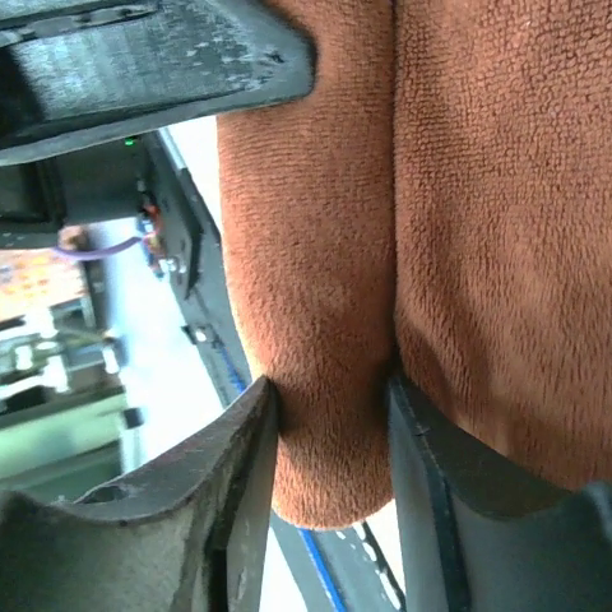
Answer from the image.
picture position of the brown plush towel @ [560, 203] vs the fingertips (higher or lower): higher
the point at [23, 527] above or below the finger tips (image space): below
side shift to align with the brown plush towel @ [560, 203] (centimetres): 4.2 to the right
